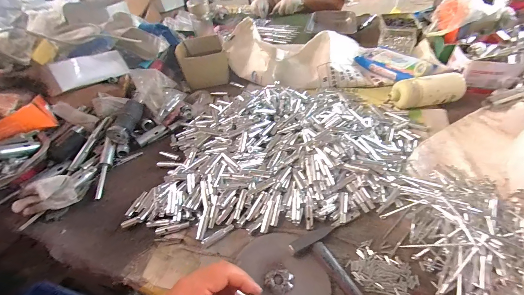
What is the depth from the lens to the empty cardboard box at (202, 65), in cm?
73.5
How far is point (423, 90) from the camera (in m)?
0.496
